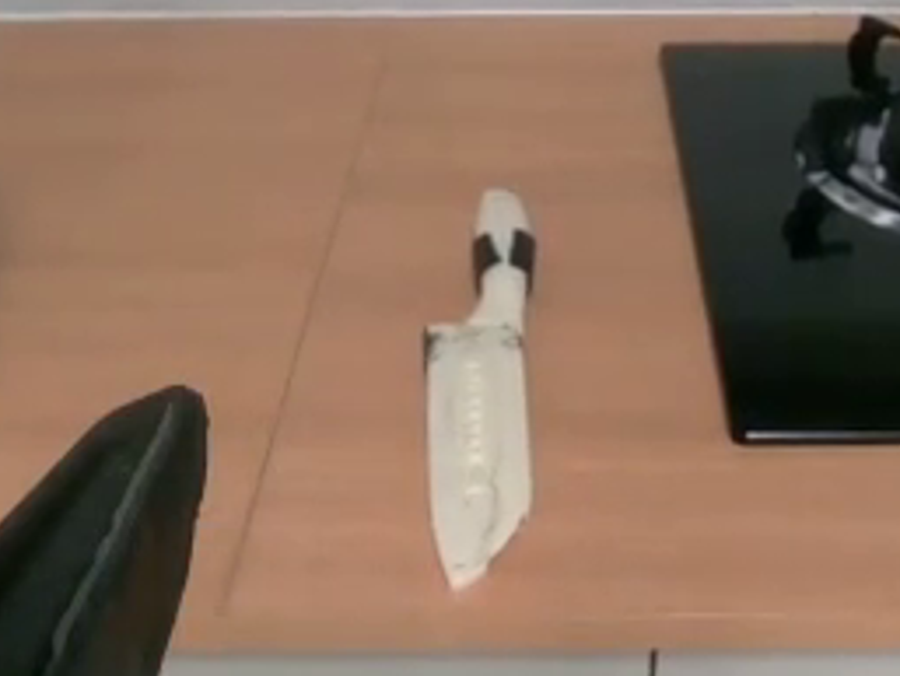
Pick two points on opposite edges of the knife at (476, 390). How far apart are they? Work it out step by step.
Real span ≈ 4.2 cm
Endpoints: (424, 389), (526, 391)
Span in pixels = √((526 - 424)² + (391 - 389)²) = 102 px
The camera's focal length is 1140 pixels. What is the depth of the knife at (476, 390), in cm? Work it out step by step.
Depth = focal length × real span / span in pixels = 1140 × 4.2 / 102 = 46.9 cm
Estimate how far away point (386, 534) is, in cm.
42.3
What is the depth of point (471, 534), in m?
0.411
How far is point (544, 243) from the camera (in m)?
0.578
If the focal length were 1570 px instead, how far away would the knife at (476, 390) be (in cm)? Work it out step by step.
Depth = focal length × real span / span in pixels = 1570 × 4.2 / 102 = 64.6 cm
